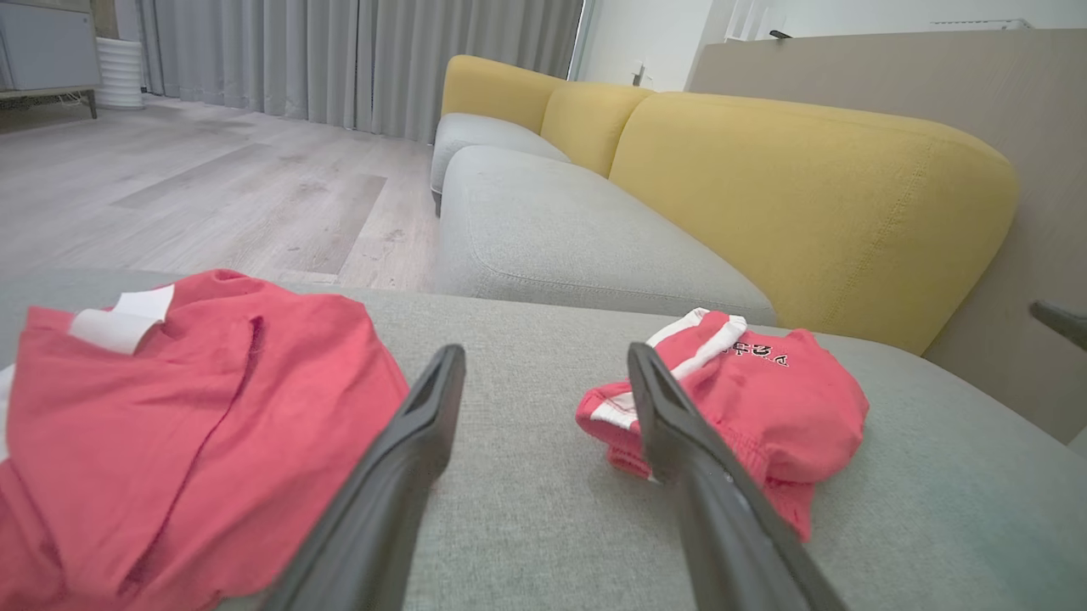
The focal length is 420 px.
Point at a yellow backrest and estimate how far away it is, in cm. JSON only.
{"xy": [851, 202], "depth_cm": 66.4}
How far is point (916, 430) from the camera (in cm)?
34.8
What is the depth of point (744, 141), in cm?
92.3
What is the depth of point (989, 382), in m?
0.70
